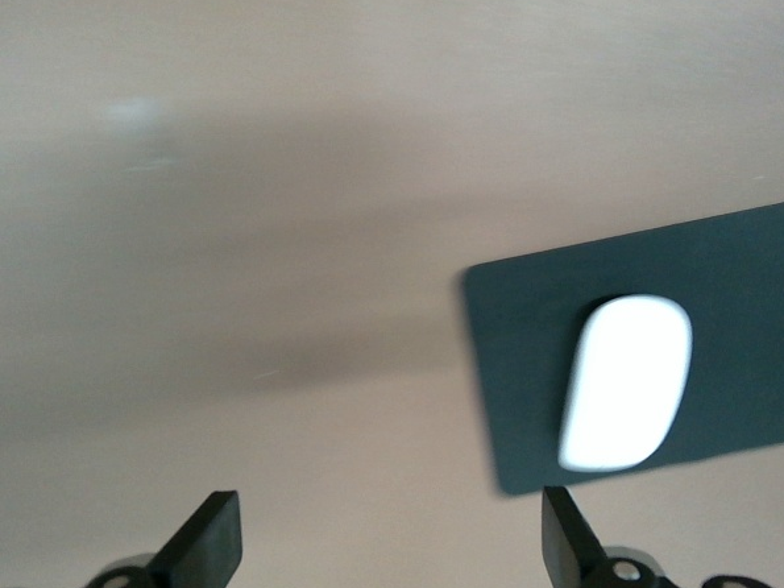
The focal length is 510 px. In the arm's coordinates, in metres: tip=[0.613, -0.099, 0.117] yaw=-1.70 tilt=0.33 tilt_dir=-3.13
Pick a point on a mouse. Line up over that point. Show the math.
Mouse: at (626, 382)
Where the gripper would land: (394, 327)
Error right in the picture: about 0.125 m
Error up in the picture: about -0.030 m
Picture right, in the arm's axes = (cos(yaw), sin(yaw)) = (cos(-1.70), sin(-1.70)) = (-0.129, -0.992)
Picture up, in the arm's axes = (-sin(yaw), cos(yaw)) = (0.992, -0.129)
Move = error right * picture right + error up * picture up = 0.125 * (-0.129, -0.992) + (-0.030) * (0.992, -0.129) = (-0.046, -0.120) m
New position = tip + move = (0.613, -0.099) + (-0.046, -0.120) = (0.567, -0.219) m
Distance to move = sqrt((-0.046)^2 + (-0.120)^2) = 0.129 m
Already lined up (within 0.02 m)? 0.129 >= 0.02, so no
